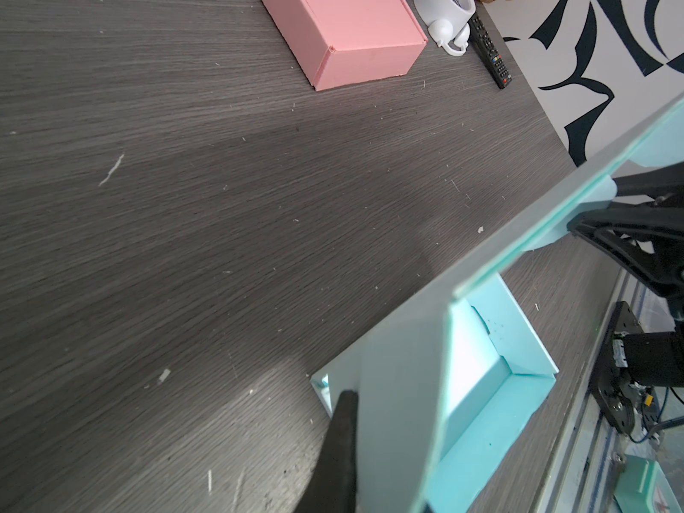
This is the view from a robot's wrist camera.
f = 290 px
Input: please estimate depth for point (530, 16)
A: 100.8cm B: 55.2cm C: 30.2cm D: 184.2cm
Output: B
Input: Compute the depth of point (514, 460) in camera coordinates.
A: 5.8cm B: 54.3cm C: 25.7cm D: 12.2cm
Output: C
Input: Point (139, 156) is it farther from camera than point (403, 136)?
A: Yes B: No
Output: B
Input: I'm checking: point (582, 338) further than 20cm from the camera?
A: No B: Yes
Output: B
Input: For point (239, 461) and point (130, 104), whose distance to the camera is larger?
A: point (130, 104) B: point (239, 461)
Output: A
